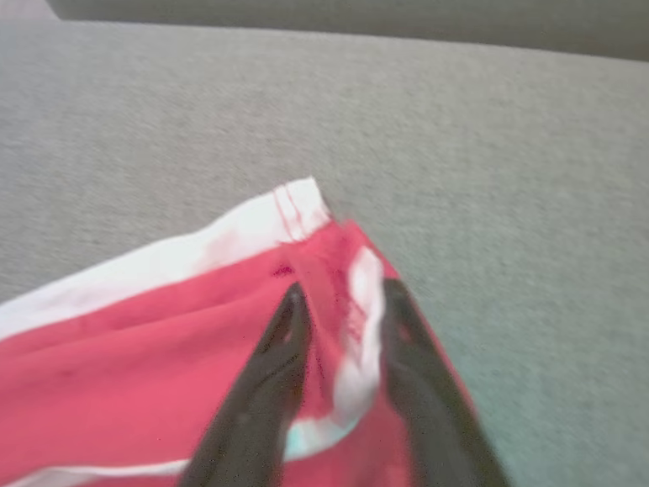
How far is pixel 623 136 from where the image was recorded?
0.554 ft

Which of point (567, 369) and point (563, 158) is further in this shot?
point (563, 158)

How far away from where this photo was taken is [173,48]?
0.204 metres

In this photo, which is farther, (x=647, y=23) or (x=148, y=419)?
(x=647, y=23)

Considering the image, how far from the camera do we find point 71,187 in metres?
0.179

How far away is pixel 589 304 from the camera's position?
0.148 meters

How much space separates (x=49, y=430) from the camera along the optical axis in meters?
0.132

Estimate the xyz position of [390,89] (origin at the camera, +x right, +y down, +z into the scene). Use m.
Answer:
(0.029, -0.068, 0.185)

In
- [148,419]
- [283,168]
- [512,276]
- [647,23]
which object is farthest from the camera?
[647,23]

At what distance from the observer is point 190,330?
0.141 meters

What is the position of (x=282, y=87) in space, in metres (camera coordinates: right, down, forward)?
(-0.019, -0.070, 0.190)

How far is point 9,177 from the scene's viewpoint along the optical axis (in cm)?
18.4

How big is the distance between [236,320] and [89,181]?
0.096m

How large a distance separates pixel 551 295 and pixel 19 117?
9.55 inches

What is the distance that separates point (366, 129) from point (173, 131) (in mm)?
84

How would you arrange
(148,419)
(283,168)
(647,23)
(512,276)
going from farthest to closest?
(647,23) → (283,168) → (512,276) → (148,419)

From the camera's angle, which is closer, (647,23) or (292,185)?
(292,185)

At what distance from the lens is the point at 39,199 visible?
0.587 ft

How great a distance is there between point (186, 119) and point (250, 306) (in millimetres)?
96

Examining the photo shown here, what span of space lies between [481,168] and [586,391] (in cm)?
9.2

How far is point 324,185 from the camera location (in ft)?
0.555

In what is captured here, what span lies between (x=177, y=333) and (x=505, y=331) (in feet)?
0.380

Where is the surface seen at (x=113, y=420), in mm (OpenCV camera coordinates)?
(-68, 57, 132)
